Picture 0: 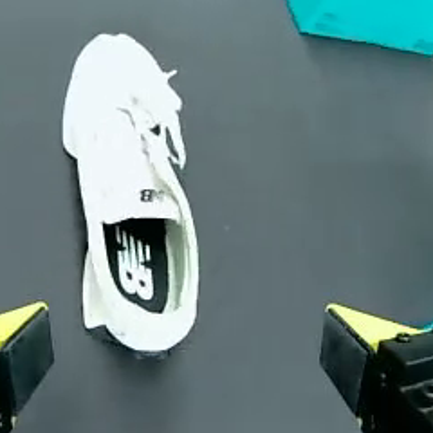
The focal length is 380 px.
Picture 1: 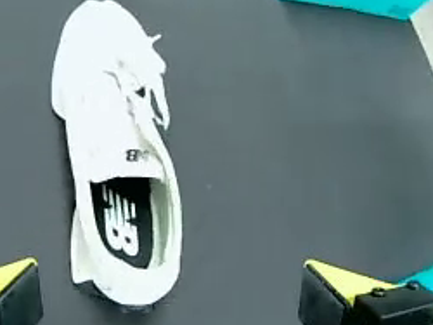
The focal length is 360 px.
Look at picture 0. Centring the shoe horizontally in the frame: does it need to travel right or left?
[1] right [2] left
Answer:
[1] right
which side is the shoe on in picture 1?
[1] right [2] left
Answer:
[2] left
